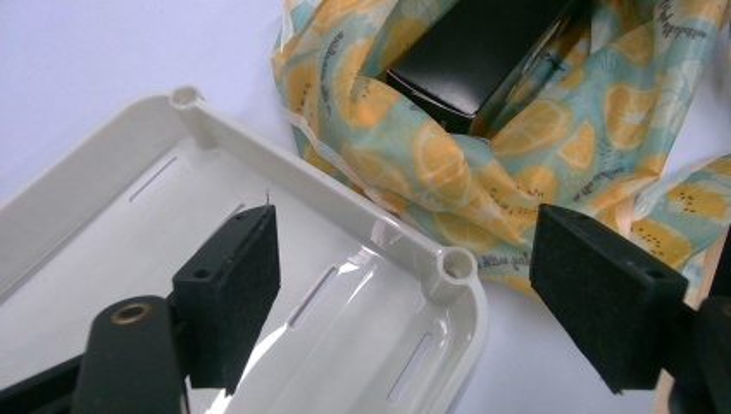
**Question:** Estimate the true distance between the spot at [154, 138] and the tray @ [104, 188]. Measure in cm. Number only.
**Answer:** 3.7

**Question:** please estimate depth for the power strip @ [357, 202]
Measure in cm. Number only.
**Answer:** power strip not visible

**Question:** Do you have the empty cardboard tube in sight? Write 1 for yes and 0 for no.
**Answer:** 0

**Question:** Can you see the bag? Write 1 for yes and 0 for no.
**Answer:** 1

